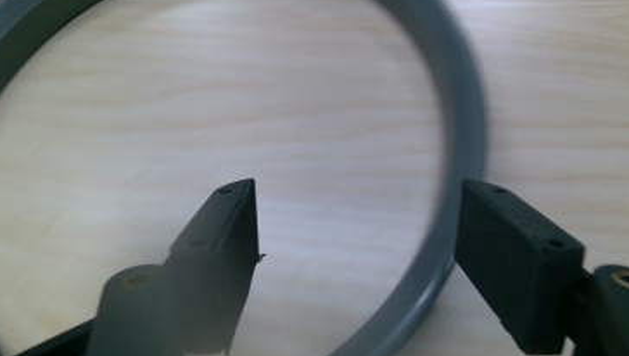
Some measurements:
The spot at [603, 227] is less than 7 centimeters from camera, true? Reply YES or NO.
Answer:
NO
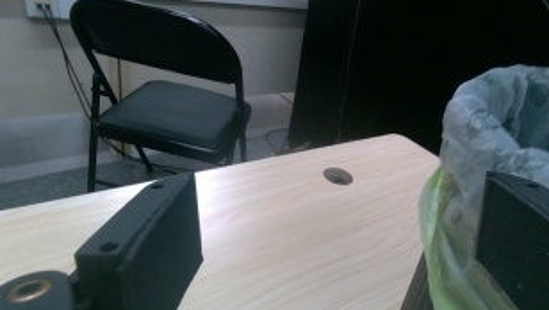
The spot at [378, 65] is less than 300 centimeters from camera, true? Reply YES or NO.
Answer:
YES
